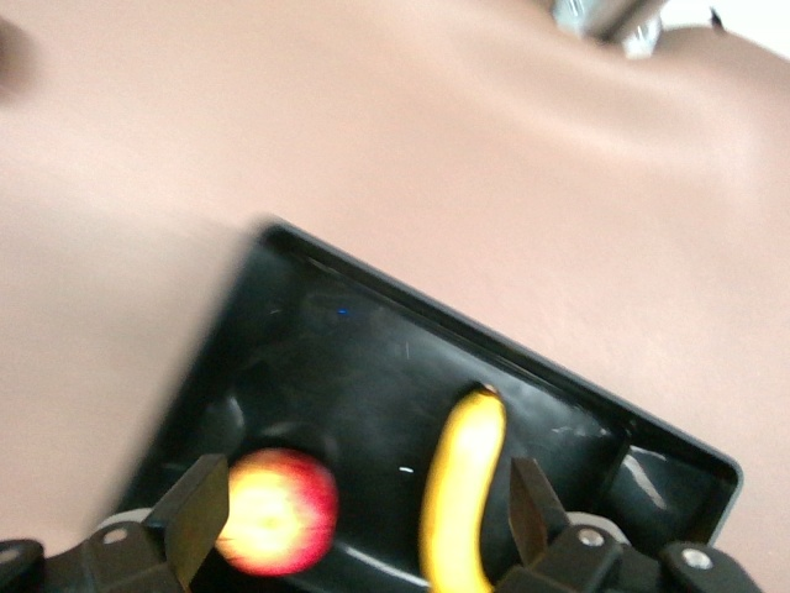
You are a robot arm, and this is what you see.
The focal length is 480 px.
**For the fingers to point straight at the apple near (280, 510), how much horizontal and vertical travel is needed? Round it. Tell me briefly.**
Go 2 inches left and 3 inches down.

**Along the approach direction, how far must the gripper still advance to reach the apple near (280, 510)? Round it. Tell me briefly.**
Roughly 5 inches ahead of the tips.

